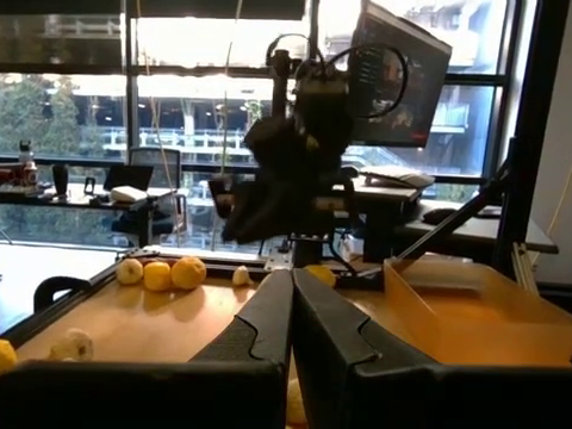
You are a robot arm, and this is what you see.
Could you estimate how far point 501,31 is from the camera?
Maybe 319 cm.
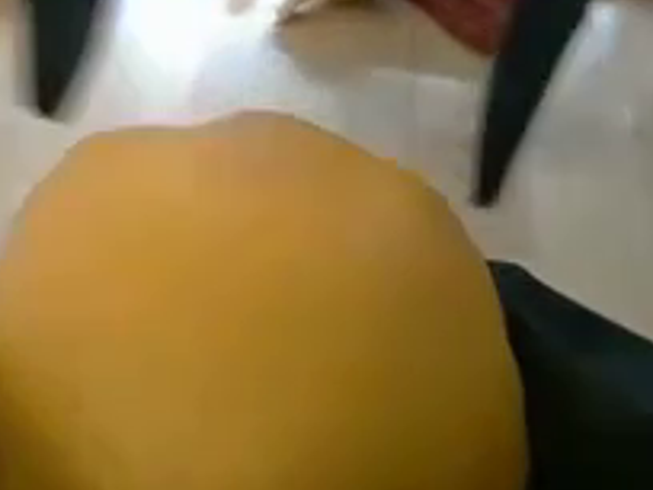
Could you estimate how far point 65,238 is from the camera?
Maybe 9 cm.
